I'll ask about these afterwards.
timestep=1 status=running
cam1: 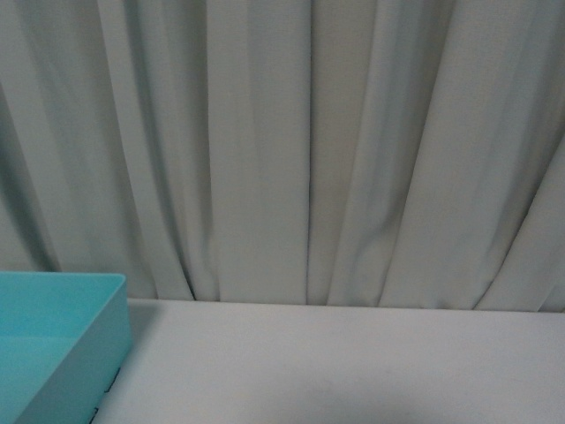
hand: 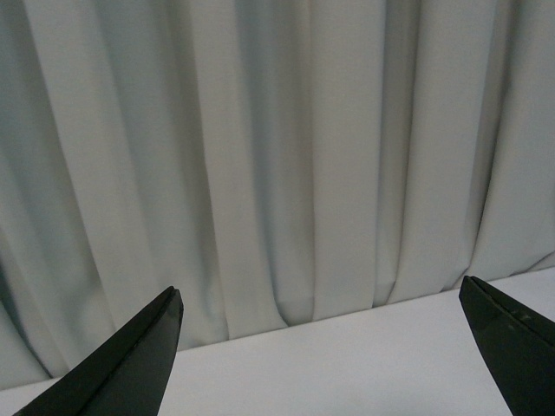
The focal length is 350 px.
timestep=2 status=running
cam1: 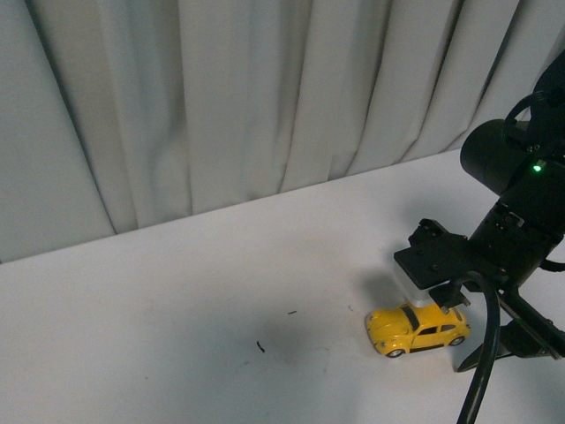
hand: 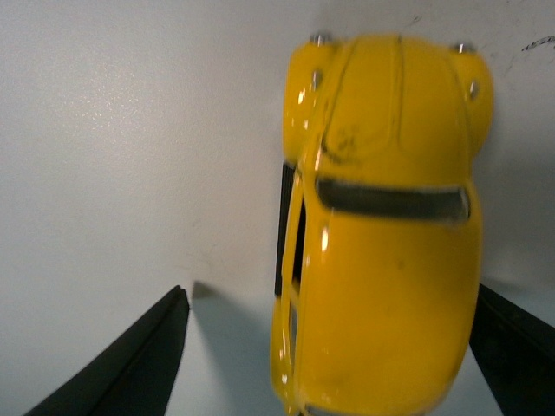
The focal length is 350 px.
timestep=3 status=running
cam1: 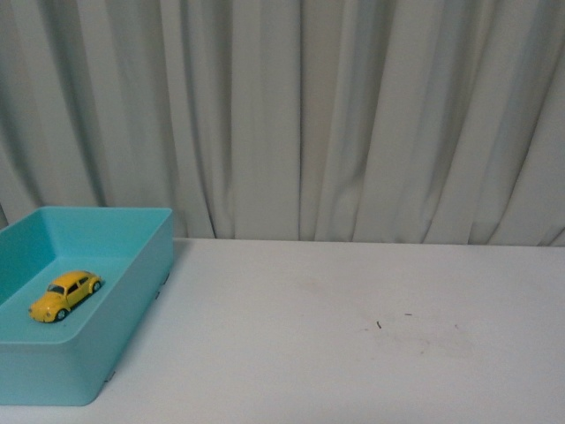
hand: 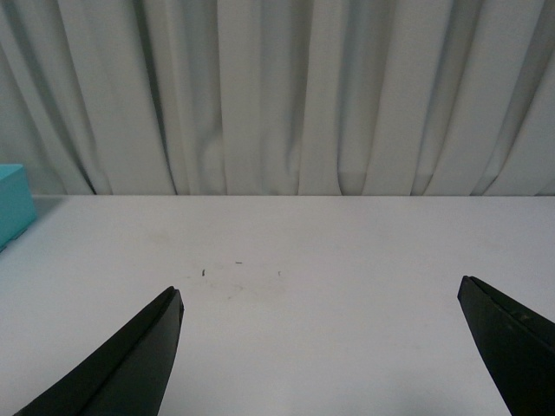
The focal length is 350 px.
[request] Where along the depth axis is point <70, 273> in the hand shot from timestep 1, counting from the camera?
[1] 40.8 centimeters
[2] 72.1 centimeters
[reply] 1
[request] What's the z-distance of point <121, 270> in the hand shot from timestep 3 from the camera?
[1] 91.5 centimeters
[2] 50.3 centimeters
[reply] 2
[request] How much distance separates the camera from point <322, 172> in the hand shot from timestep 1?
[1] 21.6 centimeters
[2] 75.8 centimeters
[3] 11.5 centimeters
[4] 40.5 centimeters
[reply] 4
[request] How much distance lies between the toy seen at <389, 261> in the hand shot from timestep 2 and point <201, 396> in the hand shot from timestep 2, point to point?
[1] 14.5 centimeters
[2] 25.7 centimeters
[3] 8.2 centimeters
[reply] 3
